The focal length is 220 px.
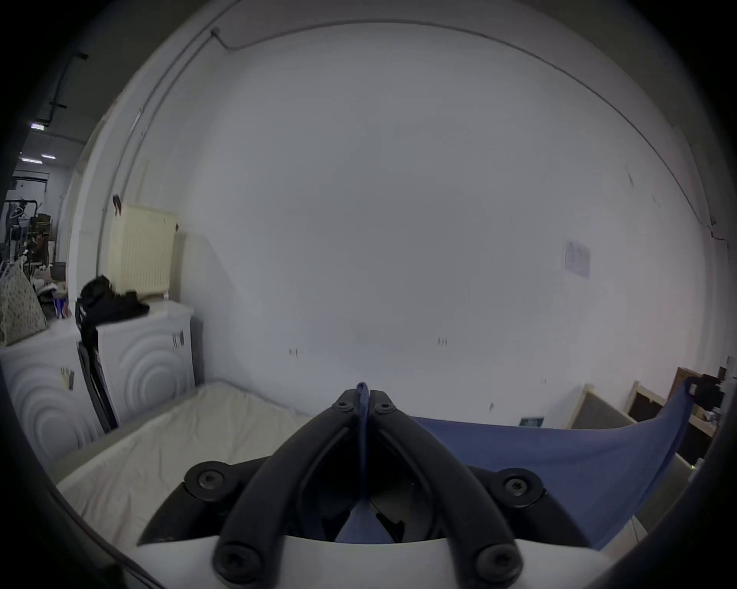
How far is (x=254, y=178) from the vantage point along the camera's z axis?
0.74 metres

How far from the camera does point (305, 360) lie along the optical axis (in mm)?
870

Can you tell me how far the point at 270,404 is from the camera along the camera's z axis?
2.904ft

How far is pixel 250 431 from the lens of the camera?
0.68m

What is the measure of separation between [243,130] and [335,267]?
2.545 feet

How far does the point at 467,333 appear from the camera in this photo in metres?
0.80

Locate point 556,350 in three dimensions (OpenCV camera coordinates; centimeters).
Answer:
(90.7, 26.6, 77.9)

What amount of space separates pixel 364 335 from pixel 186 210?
96.2cm

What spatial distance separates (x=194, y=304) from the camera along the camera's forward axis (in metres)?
0.78

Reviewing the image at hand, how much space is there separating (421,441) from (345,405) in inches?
1.55

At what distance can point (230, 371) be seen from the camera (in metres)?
0.85

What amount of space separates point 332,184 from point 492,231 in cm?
65.2

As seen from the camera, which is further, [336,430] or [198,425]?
[198,425]

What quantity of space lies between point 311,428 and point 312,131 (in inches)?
40.17

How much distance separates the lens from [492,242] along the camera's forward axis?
2.460ft

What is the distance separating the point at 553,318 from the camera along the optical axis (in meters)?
0.76

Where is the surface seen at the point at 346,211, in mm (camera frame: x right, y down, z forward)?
(-84, -321, 786)

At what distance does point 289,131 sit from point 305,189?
11.94 inches

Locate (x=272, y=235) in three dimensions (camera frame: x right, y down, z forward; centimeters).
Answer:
(-38.3, -23.9, 79.0)
